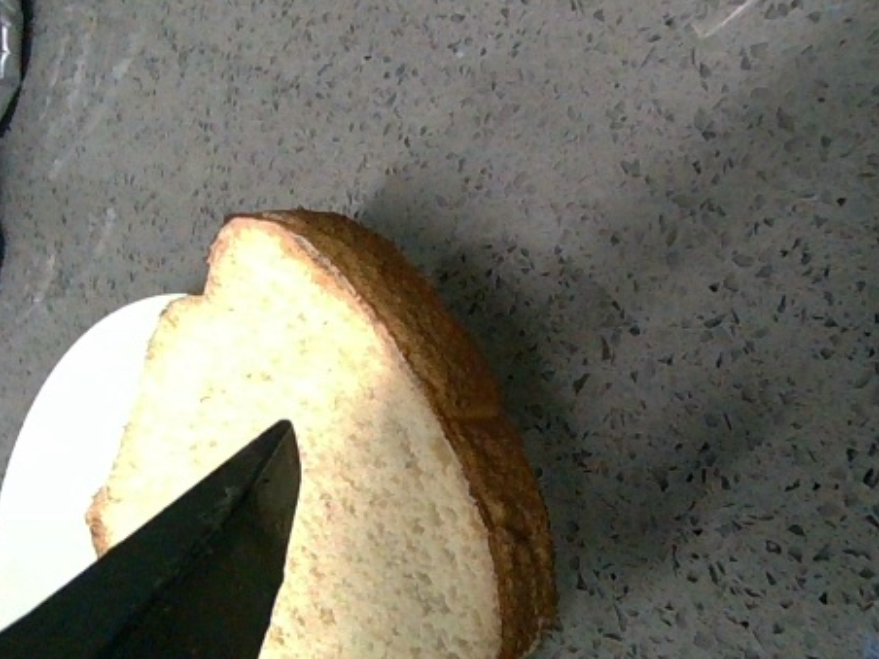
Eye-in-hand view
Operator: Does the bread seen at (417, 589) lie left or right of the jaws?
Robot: Left.
